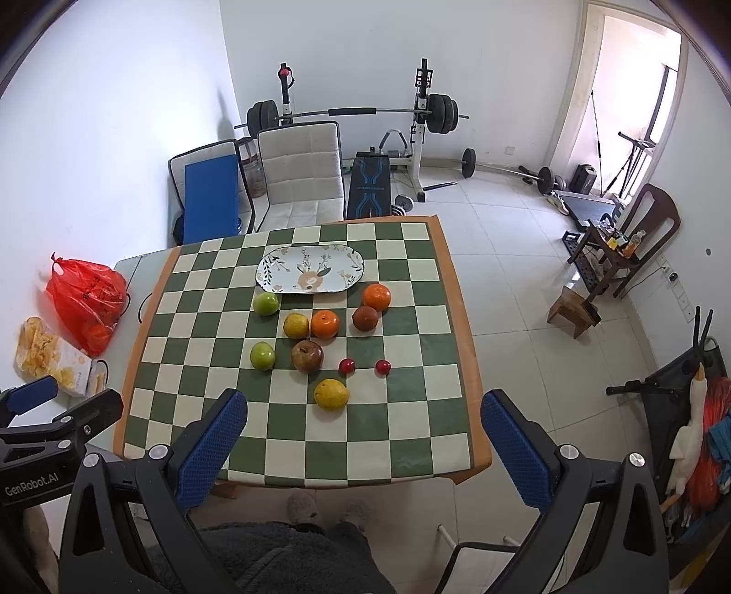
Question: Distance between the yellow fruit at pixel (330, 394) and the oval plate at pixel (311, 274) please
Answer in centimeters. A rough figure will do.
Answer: 33 cm.

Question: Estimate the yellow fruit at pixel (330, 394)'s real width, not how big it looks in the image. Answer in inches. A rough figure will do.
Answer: 3 in.

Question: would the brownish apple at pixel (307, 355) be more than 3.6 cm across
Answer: Yep.

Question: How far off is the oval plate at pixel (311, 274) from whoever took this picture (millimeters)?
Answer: 710 mm.

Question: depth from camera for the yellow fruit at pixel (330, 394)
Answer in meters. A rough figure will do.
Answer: 0.50 m.

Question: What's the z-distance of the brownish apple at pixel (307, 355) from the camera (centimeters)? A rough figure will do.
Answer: 54 cm.

